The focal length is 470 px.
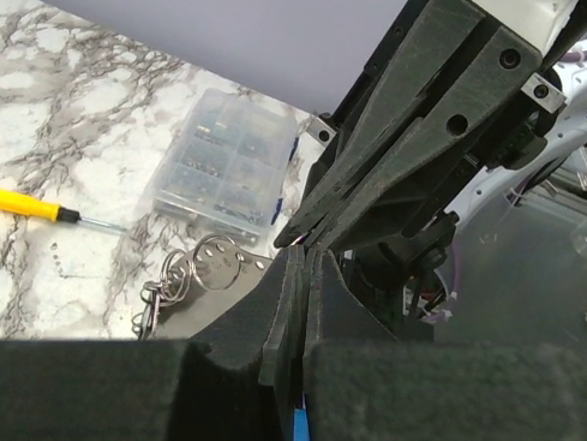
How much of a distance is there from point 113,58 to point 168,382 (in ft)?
2.400

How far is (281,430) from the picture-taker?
0.065 m

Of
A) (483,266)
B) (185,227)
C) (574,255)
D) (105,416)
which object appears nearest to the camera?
(105,416)

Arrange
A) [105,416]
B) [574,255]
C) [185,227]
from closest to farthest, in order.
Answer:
[105,416] → [185,227] → [574,255]

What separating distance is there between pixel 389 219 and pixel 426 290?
433mm

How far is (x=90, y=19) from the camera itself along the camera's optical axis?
0.735 m

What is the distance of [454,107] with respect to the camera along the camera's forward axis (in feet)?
0.570

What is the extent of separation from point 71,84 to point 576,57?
1.912 ft

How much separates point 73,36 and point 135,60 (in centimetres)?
8.7

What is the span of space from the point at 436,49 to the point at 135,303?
1.298 ft

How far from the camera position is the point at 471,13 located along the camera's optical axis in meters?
0.174

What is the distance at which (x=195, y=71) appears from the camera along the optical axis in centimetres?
72.2

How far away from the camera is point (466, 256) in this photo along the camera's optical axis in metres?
0.678

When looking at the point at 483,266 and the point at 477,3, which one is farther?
the point at 483,266

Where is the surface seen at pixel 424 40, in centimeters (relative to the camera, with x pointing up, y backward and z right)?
(7.1, -17.8, 5.1)

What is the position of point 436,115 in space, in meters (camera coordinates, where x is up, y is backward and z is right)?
(0.040, -0.174, 0.054)

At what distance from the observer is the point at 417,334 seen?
22.22 inches

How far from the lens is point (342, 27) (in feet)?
2.213

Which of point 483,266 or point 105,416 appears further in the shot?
point 483,266

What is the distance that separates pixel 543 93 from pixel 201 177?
1.365ft

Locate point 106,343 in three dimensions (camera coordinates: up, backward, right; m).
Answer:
(-0.009, -0.036, -0.014)

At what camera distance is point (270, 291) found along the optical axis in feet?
0.344
